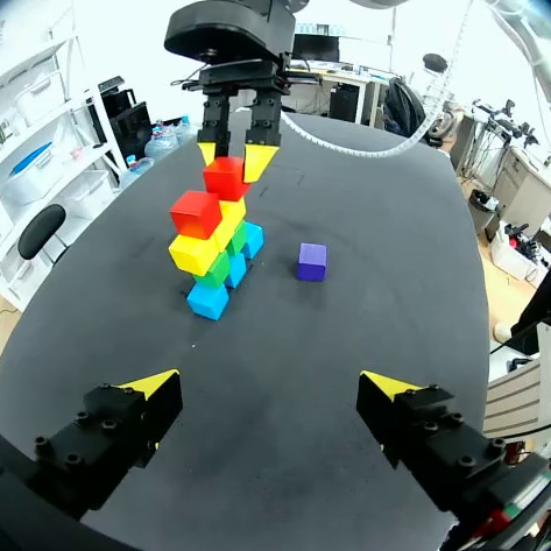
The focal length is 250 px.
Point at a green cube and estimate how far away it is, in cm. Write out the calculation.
Position in the image: (214, 278)
Endpoints: (203, 284), (229, 262)
Apparent size = √((229 - 203)² + (284 - 262)²) = 34 px
True size ≈ 3.4 cm
Depth = focal length · true size / apparent size = 250 · 3.4 / 34 = 25.0 cm
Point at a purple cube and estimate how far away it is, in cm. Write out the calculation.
Position in the image: (312, 255)
Endpoints: (310, 279), (314, 243)
Apparent size = √((314 - 310)² + (279 - 243)²) = 36 px
True size ≈ 4.0 cm
Depth = focal length · true size / apparent size = 250 · 4.0 / 36 = 27.8 cm
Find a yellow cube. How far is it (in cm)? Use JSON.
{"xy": [193, 255], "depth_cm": 19.6}
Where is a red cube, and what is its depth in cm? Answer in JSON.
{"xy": [196, 212], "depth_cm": 18.1}
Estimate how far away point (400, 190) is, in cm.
38.7
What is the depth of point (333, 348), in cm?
23.4
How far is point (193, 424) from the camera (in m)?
0.20
